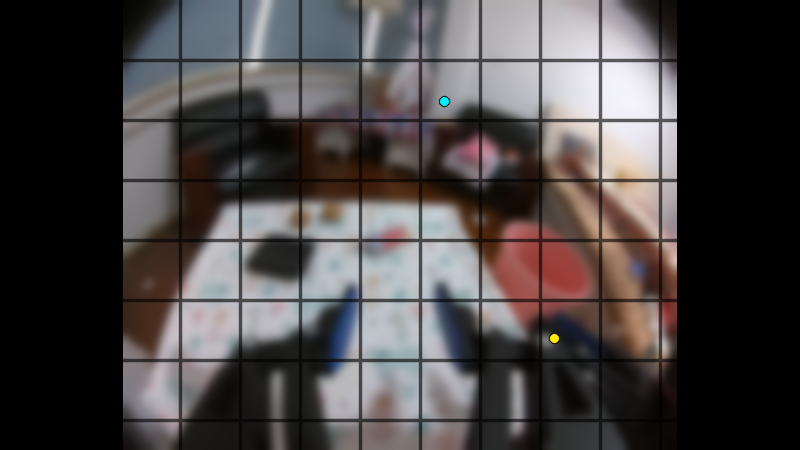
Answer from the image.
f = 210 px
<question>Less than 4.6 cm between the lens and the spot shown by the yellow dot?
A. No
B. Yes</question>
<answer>A</answer>
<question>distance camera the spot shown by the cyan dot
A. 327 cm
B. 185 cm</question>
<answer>B</answer>
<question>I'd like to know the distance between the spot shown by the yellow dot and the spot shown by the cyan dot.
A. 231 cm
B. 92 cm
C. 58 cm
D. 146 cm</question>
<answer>A</answer>
